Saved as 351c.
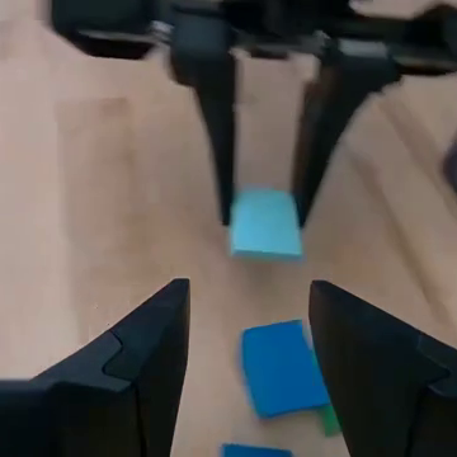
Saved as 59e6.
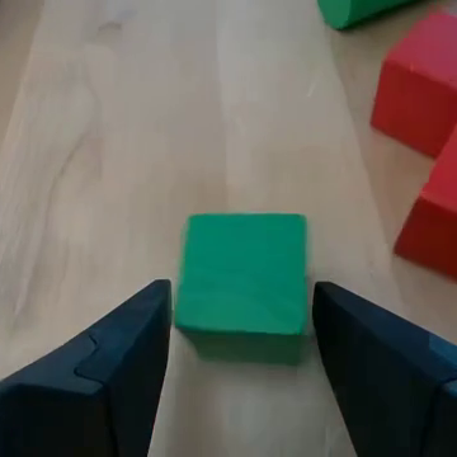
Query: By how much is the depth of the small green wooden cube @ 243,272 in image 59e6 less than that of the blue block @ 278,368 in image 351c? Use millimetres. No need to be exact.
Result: 86 millimetres.
